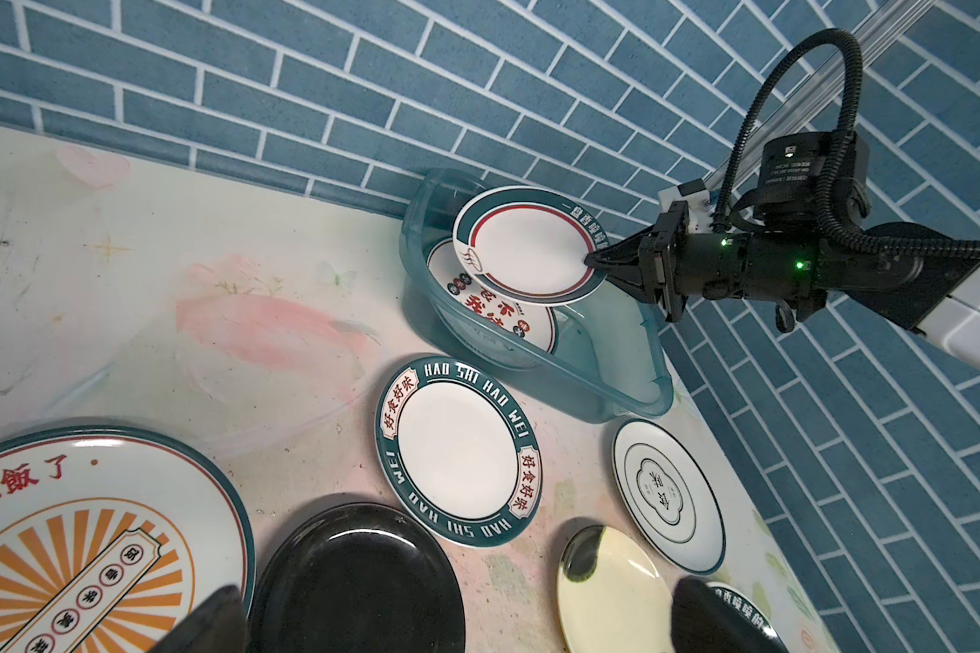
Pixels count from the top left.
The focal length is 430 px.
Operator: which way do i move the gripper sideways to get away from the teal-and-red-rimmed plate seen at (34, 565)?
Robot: Right
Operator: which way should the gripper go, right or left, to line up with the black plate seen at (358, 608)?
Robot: Left
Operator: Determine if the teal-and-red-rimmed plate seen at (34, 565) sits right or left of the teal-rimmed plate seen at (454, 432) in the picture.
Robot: Left
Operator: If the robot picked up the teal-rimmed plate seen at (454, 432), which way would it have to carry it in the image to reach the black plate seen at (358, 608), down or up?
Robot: Down
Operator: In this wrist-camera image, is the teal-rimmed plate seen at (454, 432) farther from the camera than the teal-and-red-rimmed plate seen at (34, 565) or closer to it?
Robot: Farther
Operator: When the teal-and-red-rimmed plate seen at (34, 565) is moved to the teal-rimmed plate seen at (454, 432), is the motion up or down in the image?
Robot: Up
